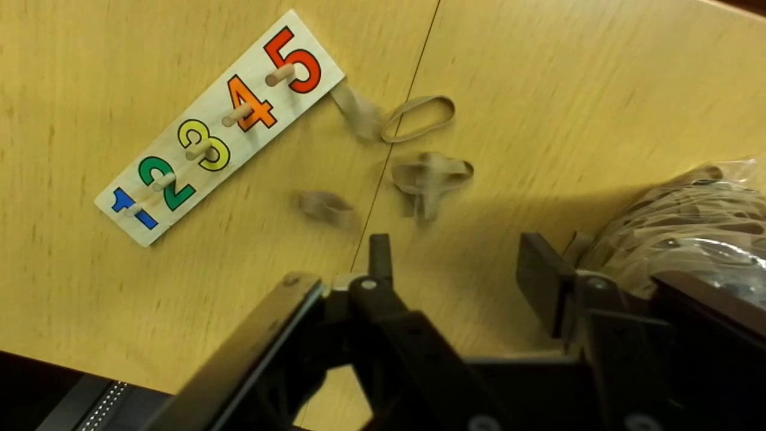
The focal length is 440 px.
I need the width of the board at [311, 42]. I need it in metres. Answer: About 0.054 metres across.
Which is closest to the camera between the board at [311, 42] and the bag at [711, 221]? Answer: Should be the bag.
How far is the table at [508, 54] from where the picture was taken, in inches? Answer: Maybe 11.5 inches.
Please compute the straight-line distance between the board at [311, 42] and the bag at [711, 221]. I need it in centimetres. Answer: About 26.0 centimetres apart.
